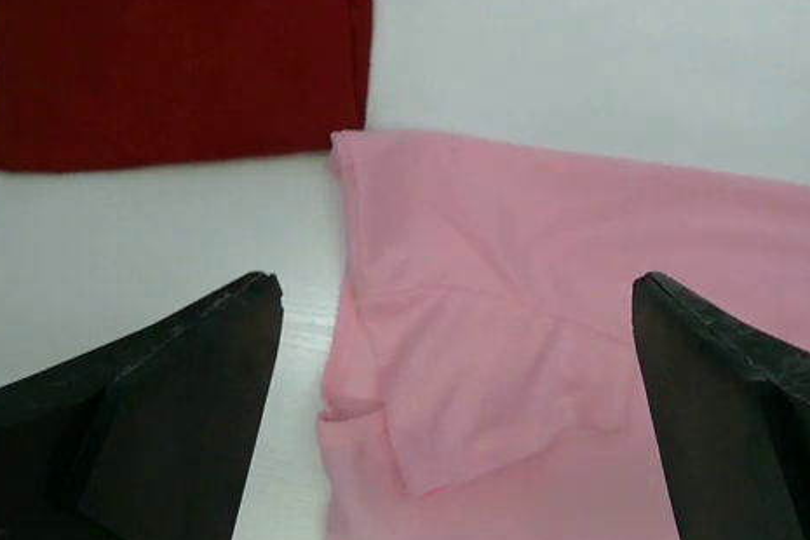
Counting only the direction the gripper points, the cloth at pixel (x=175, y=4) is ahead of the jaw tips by 11.9 in.
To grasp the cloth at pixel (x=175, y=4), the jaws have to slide left.
